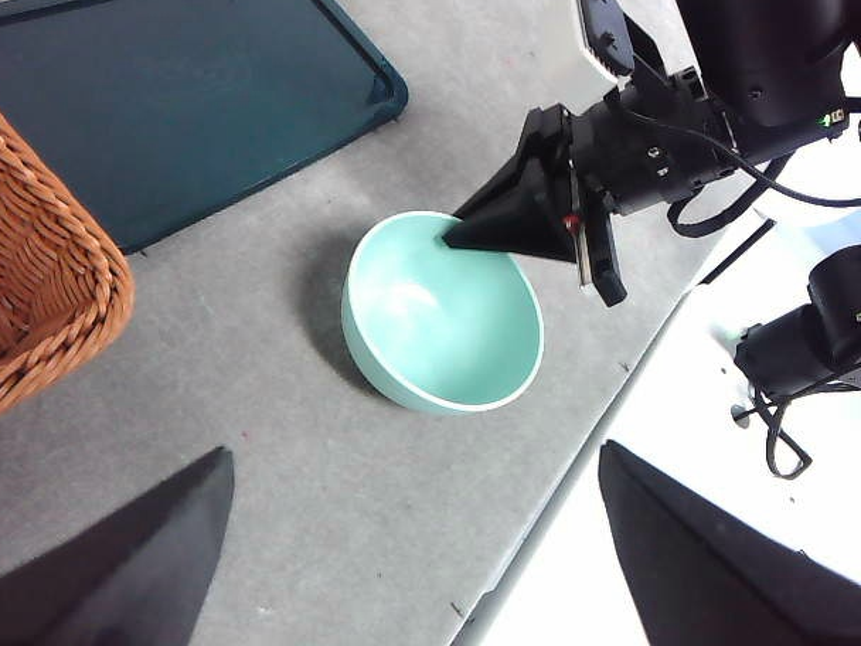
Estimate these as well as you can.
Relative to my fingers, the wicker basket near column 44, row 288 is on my left.
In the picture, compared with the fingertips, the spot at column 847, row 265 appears higher.
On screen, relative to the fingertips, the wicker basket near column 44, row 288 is higher.
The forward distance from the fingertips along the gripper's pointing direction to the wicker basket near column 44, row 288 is 6 inches.
